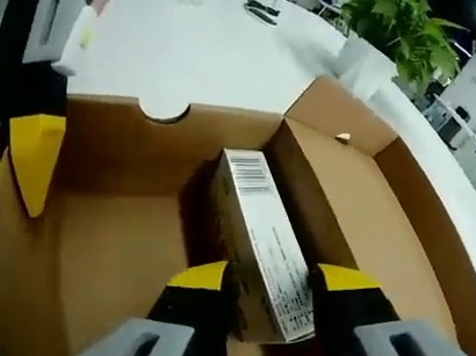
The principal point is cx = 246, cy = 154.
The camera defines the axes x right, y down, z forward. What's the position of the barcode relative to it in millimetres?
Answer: (-9, 8, 146)
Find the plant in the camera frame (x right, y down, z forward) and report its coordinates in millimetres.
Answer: (254, -307, 398)
